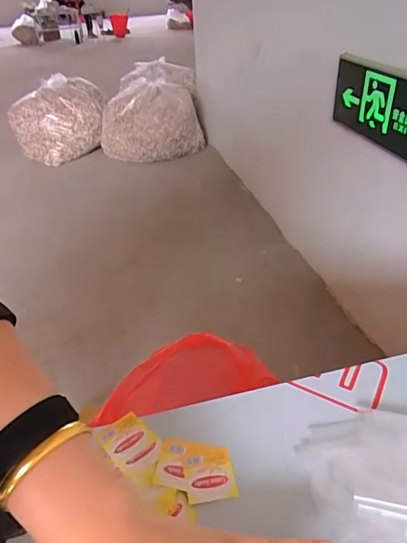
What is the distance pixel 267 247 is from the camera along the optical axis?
4.862 ft

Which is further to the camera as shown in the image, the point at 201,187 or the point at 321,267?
the point at 201,187

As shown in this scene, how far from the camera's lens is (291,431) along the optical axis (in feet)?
1.212

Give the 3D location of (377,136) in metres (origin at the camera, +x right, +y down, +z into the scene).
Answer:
(0.381, -0.295, 0.912)

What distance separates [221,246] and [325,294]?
1.394ft

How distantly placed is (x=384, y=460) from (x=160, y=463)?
0.179 metres

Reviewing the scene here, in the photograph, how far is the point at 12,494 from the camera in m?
0.248

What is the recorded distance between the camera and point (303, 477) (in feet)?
1.097

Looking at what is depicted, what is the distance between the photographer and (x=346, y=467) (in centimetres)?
33.7

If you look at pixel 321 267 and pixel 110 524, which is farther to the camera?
pixel 321 267

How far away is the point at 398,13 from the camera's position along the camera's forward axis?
3.190 ft

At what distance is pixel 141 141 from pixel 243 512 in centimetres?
198.1

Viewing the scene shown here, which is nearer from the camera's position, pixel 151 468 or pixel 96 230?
pixel 151 468

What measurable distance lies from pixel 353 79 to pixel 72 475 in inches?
40.88

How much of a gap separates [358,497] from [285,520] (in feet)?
0.187

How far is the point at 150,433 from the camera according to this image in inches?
14.76

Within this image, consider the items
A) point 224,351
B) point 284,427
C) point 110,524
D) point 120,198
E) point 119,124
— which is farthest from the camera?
point 119,124

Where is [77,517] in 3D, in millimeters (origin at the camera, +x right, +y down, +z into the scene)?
(-71, 138, 239)

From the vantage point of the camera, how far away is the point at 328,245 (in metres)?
1.688

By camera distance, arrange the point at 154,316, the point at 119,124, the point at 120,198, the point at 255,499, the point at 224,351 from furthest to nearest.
the point at 119,124
the point at 120,198
the point at 154,316
the point at 224,351
the point at 255,499

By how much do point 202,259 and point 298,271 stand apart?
321 mm

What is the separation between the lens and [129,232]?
1.613 meters

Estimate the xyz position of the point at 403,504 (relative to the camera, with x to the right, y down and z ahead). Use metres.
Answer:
(0.144, 0.168, 0.308)
